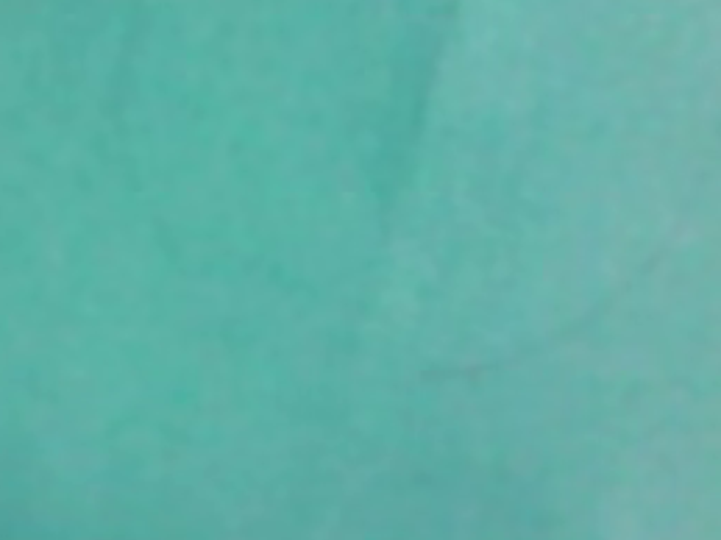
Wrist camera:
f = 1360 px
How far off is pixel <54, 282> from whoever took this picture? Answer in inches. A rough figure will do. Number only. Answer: 5
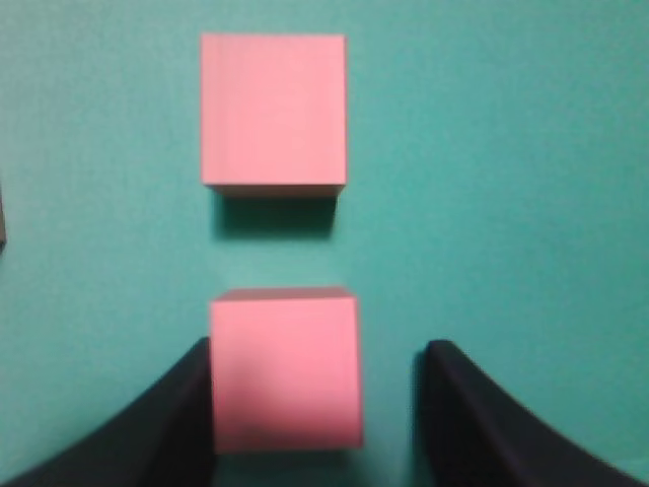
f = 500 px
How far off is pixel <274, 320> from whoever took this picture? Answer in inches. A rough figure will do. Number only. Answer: 4
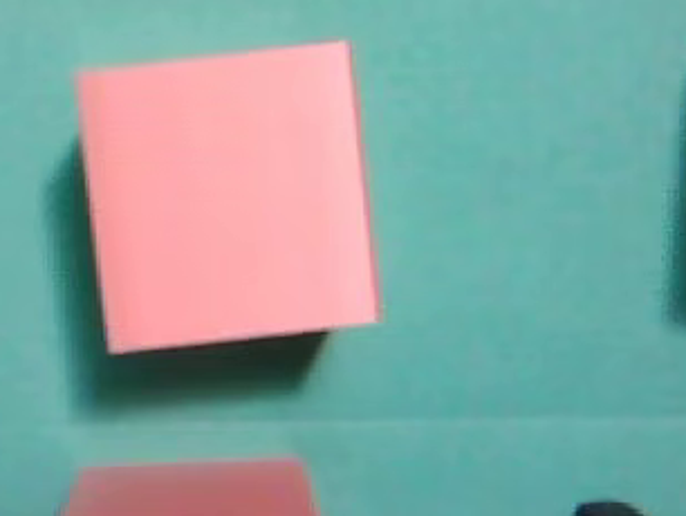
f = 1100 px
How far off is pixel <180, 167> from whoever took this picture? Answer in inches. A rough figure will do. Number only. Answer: 4
